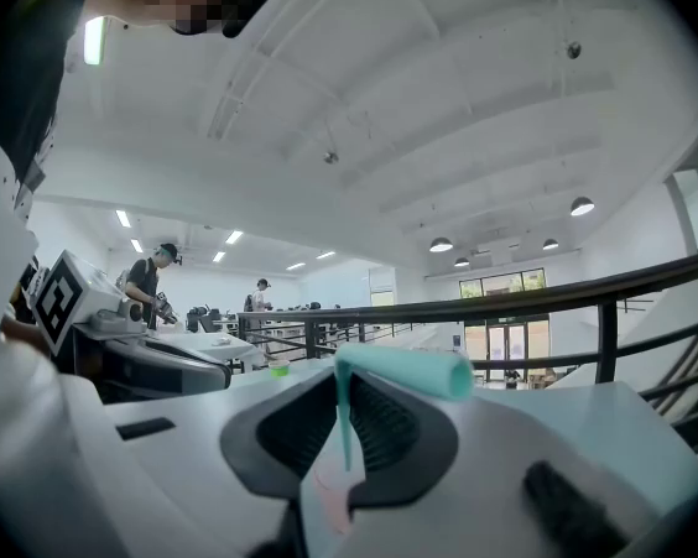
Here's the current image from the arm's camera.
Q1. What depth would a depth sensor at the camera report for the spot at [168, 236]?
A) 8.1 metres
B) 4.4 metres
C) 15.1 metres
A1. B

Q2. What depth would a depth sensor at the camera report for the spot at [426, 265]?
A) 16.0 metres
B) 7.5 metres
A2. B

Q3. What depth would a depth sensor at the camera report for the spot at [187, 266]?
A) 2.0 metres
B) 5.1 metres
C) 3.2 metres
A3. B

Q4. What depth would a depth sensor at the camera report for the spot at [297, 128]?
A) 2.4 metres
B) 22.6 metres
C) 10.7 metres
D) 5.1 metres
A4. A

Q5. What depth would a depth sensor at the camera report for the spot at [220, 317]?
A) 3.1 metres
B) 5.7 metres
C) 10.4 metres
A5. B

